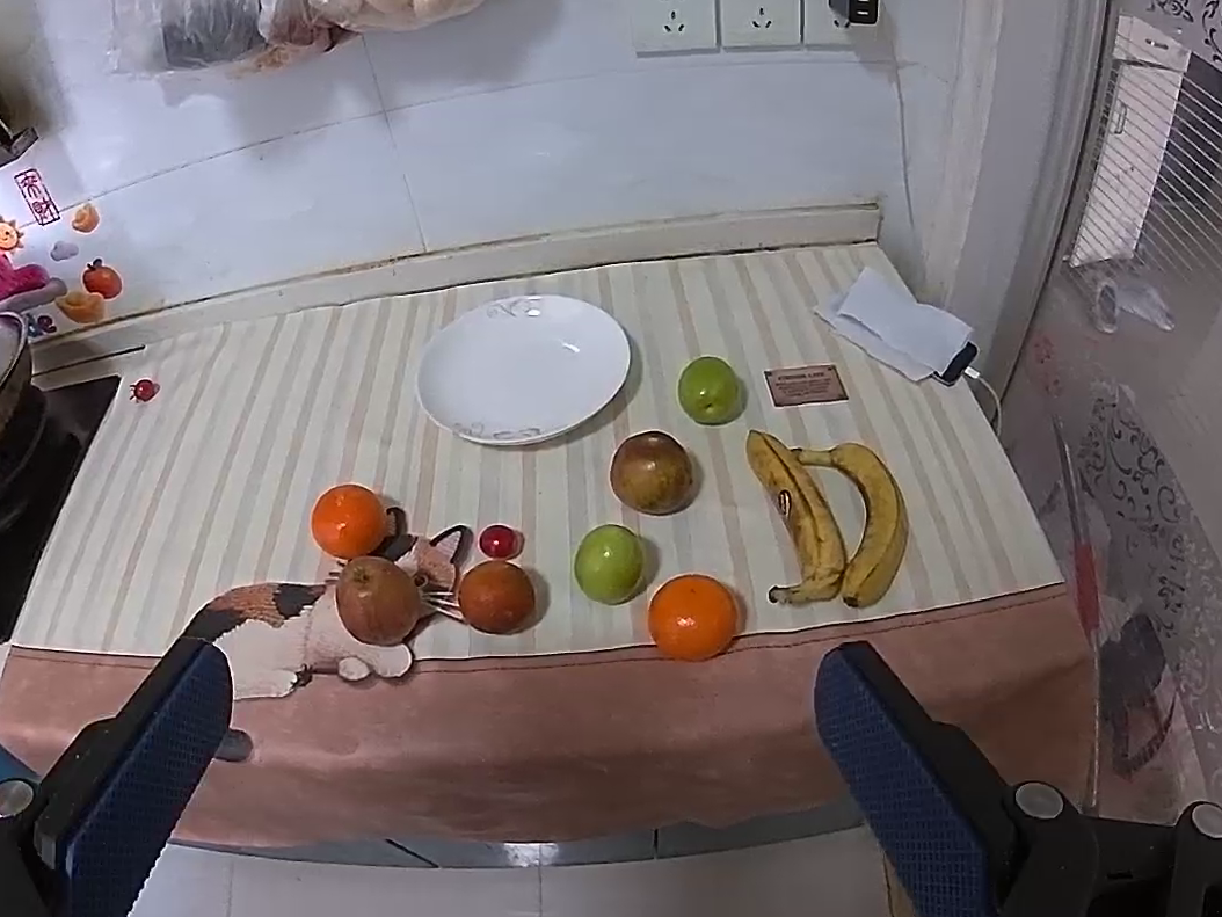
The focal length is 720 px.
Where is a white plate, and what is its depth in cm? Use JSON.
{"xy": [521, 369], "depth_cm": 71.4}
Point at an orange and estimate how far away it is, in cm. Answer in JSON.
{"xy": [695, 615], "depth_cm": 46.8}
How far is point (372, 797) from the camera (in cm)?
49.9
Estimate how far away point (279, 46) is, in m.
0.573
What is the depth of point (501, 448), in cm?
65.6
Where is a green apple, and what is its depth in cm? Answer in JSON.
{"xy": [611, 557], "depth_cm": 50.2}
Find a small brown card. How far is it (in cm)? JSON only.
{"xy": [798, 384], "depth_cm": 64.5}
